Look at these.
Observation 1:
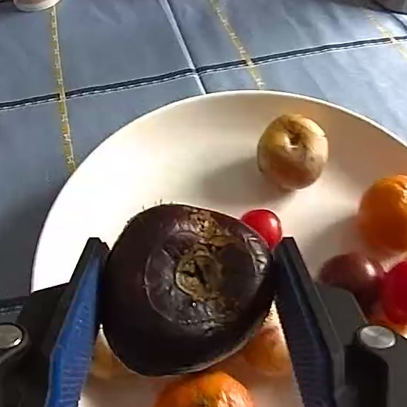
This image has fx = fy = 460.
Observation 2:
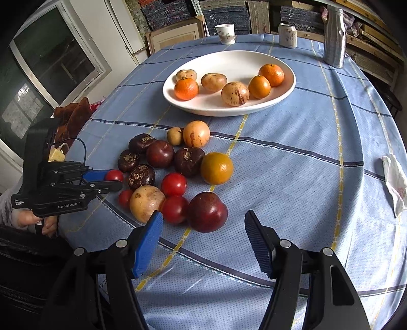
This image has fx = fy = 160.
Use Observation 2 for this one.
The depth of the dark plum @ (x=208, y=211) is 0.139 m.
